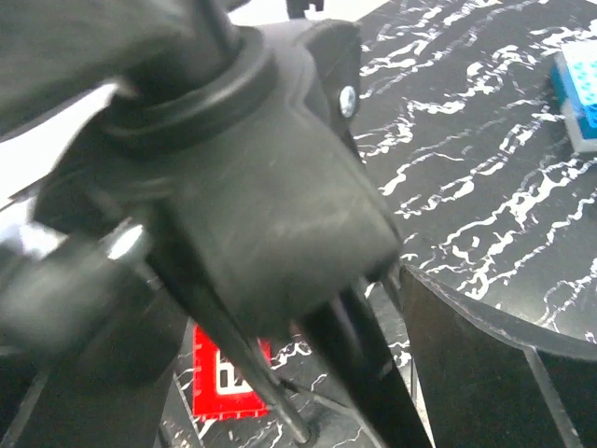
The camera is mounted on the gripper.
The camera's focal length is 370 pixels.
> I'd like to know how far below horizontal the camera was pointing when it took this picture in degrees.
57°
